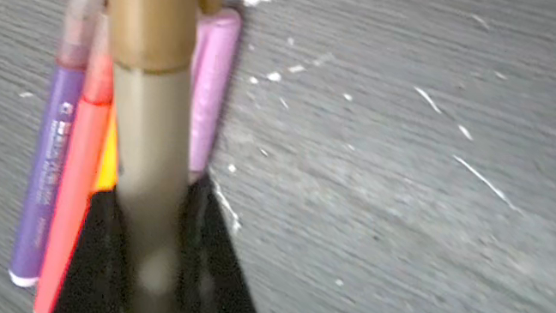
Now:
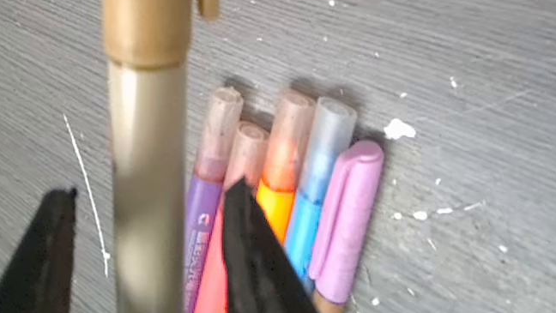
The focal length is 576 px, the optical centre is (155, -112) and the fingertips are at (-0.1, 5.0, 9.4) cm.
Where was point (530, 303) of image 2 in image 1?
[370, 144]
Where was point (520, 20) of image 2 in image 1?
out of view
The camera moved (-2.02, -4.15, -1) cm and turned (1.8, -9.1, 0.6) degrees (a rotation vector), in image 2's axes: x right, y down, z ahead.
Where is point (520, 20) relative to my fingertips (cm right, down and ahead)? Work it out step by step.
Match in image 1: out of view, so can't triangulate
Depth ≈ 19.6 cm
Right of the camera ≈ 12.5 cm
Down from the camera ≈ 4.2 cm
From the fingertips = (right, down, depth) - fingertips = (12.5, 4.2, 19.6) - (-0.1, 5.0, 9.4) = (12.6, -0.8, 10.2) cm
Between the fingers? no
